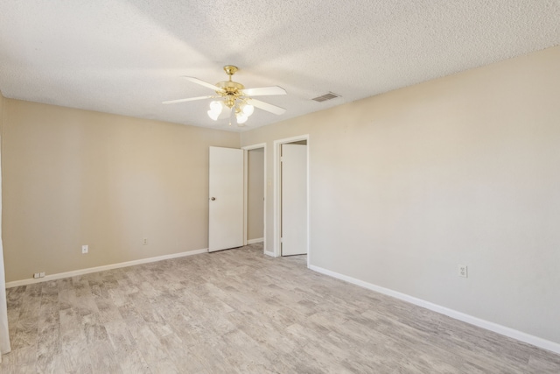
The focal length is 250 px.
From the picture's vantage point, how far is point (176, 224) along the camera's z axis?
451cm

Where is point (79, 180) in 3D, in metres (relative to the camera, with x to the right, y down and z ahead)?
(-2.88, -0.09, 3.61)

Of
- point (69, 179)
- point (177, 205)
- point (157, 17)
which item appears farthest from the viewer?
point (177, 205)

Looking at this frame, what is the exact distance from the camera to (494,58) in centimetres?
217

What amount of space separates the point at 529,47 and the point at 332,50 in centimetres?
155

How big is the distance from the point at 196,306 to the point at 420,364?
2.09 metres

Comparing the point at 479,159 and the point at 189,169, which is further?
the point at 189,169

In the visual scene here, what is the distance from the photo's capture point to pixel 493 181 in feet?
7.40

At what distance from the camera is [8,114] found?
10.3ft

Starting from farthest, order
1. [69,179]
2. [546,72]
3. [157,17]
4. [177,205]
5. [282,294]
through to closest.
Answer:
[177,205], [69,179], [282,294], [546,72], [157,17]

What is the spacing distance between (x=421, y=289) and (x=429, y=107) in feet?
6.36

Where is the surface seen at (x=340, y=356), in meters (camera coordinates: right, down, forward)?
(0.46, 1.28, 1.90)

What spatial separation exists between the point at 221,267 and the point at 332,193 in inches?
81.7

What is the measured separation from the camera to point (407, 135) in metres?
2.83

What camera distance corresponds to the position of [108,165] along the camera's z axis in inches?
151

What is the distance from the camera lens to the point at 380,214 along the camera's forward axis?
10.1ft

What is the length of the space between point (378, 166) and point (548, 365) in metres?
2.12

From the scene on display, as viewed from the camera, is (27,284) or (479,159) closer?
(479,159)

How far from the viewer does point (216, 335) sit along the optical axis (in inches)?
86.1

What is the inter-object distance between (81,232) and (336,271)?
145 inches

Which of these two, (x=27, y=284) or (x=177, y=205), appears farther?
(x=177, y=205)

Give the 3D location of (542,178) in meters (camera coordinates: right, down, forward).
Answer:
(2.12, -0.07, 2.04)

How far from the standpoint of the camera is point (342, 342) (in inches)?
81.5
